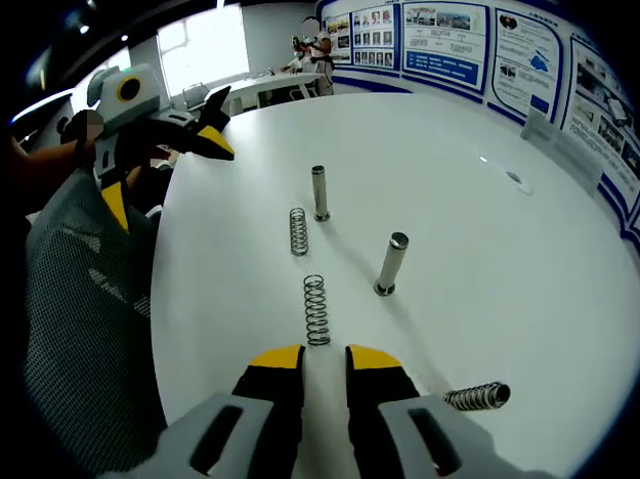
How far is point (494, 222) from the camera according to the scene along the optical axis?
204mm

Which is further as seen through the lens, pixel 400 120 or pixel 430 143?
pixel 400 120

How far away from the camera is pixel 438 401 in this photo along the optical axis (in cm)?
4.4

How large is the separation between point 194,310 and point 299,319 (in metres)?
0.10

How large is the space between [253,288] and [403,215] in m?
0.17

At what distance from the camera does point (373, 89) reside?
8.598ft

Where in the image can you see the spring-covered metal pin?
(476,396)

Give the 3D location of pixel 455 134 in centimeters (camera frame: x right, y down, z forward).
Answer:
(32.8, -26.0, 40.8)

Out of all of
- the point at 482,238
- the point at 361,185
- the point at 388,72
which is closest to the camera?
the point at 482,238

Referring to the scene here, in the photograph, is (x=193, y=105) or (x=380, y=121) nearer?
(x=380, y=121)

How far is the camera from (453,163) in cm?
30.1

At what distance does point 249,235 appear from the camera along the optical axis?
212mm

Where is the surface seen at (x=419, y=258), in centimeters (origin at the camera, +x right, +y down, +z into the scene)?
(8.9, 1.7, 17.9)

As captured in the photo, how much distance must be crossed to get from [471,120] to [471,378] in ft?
2.68

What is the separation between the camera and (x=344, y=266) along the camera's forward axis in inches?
7.10

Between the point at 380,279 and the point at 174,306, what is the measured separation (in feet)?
0.60

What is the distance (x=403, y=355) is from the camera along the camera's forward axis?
0.411ft

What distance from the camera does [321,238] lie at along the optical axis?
0.666 ft
